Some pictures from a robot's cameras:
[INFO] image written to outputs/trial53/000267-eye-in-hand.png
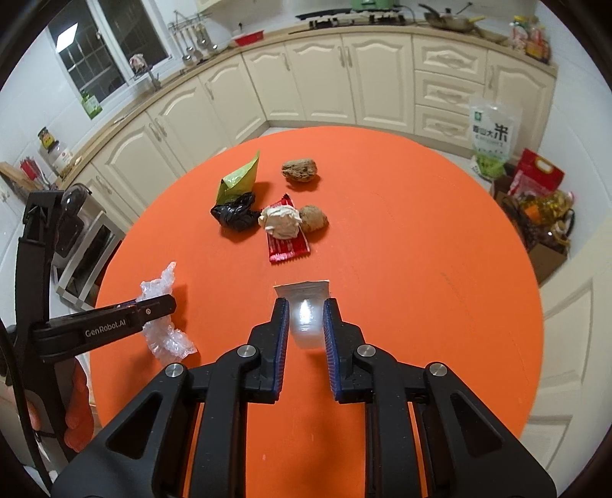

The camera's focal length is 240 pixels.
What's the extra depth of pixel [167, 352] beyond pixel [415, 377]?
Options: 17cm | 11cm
11cm
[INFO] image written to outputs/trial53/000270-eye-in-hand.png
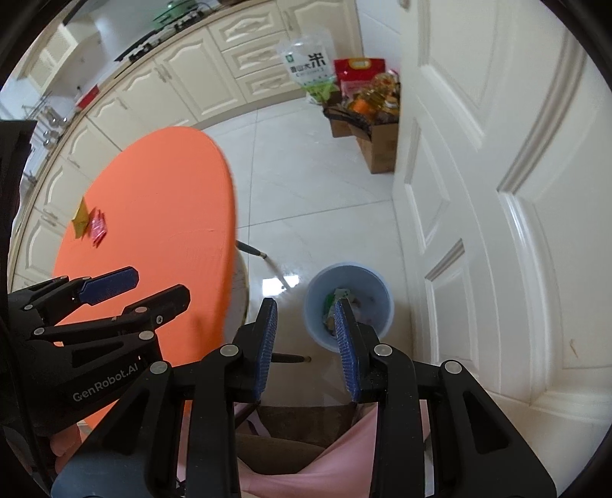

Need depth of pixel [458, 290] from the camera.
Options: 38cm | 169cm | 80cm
38cm
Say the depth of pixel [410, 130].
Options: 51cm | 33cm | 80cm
51cm
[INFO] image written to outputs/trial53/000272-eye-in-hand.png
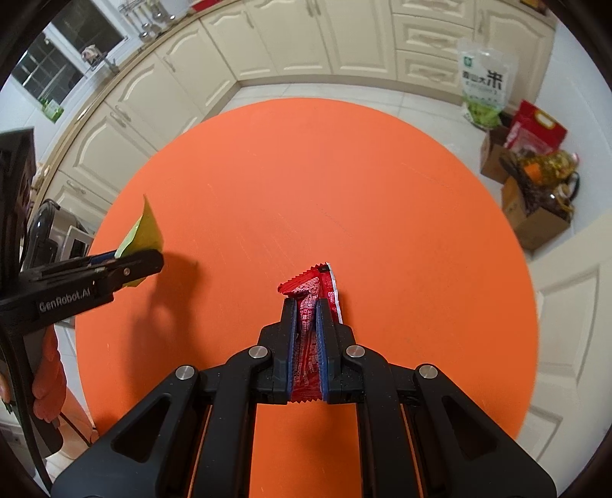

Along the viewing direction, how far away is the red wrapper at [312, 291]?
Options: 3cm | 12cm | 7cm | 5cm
12cm
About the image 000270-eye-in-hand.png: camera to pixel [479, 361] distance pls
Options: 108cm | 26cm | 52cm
26cm
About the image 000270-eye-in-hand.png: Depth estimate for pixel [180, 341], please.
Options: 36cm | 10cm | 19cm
19cm
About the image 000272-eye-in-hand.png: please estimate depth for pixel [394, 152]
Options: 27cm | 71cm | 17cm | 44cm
17cm
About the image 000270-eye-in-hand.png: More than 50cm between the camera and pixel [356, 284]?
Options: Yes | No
Yes
